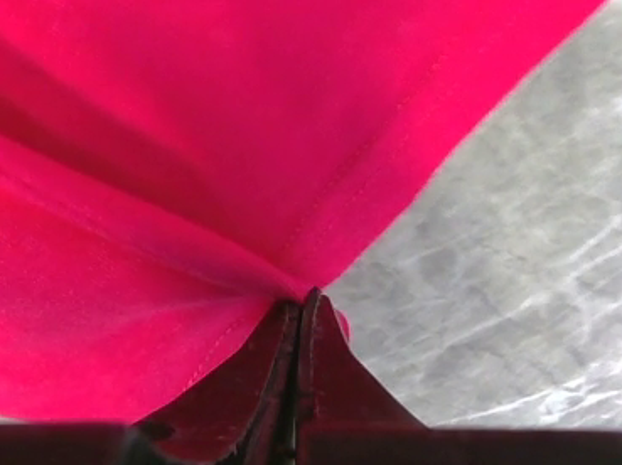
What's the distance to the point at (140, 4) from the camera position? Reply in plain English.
The point at (140, 4) sits about 4.5 inches away.
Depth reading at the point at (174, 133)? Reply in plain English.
Around 5.2 inches.
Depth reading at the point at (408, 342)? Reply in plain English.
Maybe 8.0 inches.
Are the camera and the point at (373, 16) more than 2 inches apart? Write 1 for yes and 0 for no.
1
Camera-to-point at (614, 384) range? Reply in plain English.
It's 11.1 inches away.
